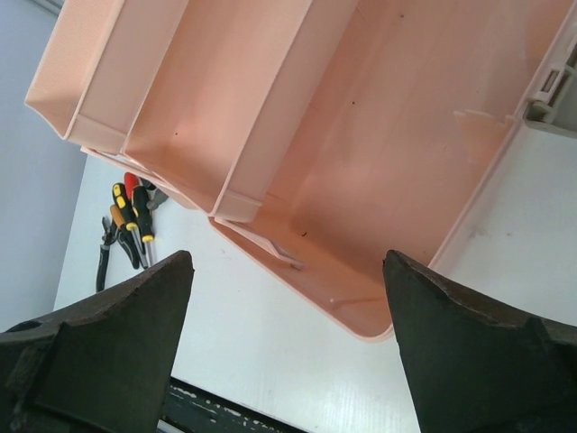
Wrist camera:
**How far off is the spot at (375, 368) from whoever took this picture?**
33.0cm.

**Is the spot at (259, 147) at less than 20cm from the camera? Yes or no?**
No.

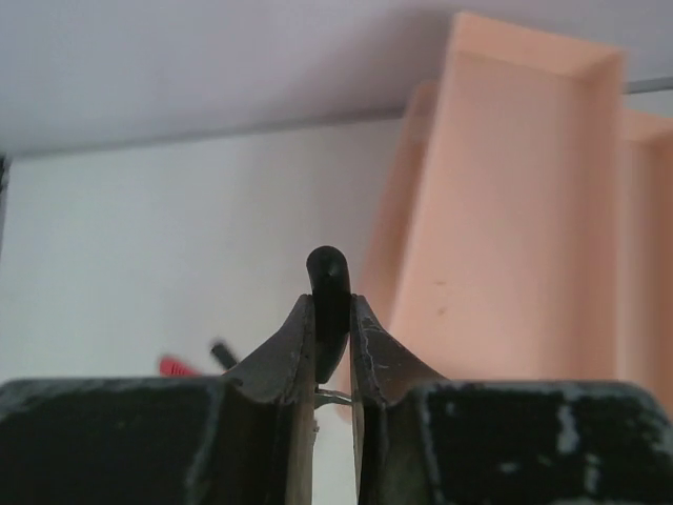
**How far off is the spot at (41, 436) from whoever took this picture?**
3.1cm.

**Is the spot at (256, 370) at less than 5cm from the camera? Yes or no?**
No.

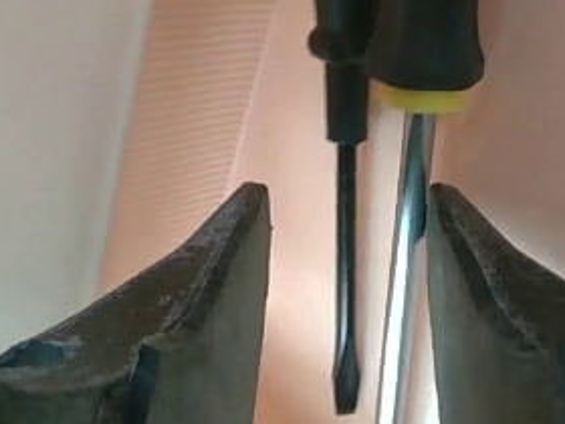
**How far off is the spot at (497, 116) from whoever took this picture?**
14.4cm.

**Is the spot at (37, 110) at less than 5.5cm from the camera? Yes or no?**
No.

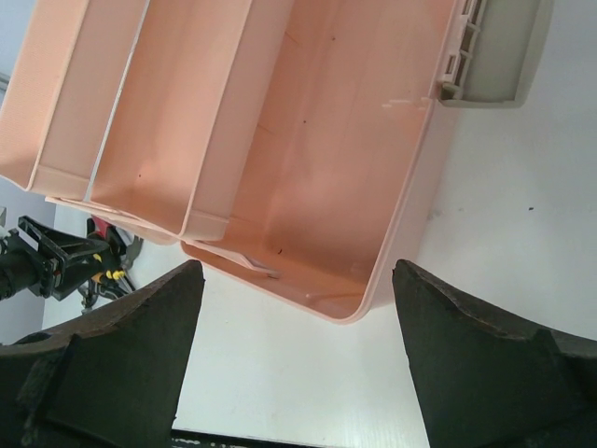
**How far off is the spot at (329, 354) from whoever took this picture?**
37.1cm.

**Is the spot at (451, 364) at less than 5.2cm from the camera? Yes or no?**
No.

